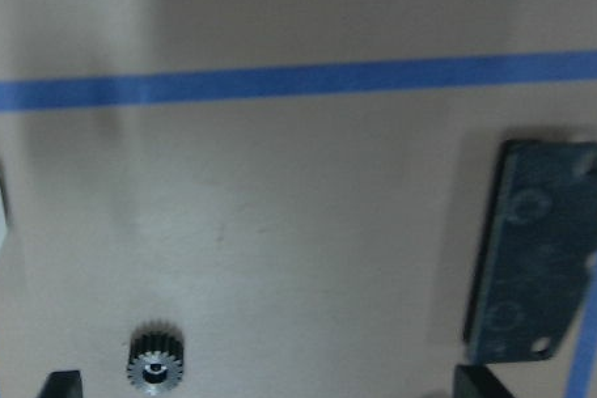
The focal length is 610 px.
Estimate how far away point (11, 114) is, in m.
0.198
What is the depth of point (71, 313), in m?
0.227
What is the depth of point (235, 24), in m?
0.191
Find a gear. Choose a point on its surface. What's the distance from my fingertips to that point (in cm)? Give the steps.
Where the fingertips would meet: pixel (263, 381), depth ≈ 16.0 cm
Gear: pixel (156, 354), depth ≈ 22.3 cm
Ahead = object depth − fingertip depth = 22.3 − 16.0 = 6.3 cm
Right of the fingertips ≈ -3.5 cm
Down from the fingertips ≈ 1.3 cm
Straight-line distance = √(ahead² + right² + down²) = √(6.3² + (-3.5)² + 1.3²) = 7.3 cm
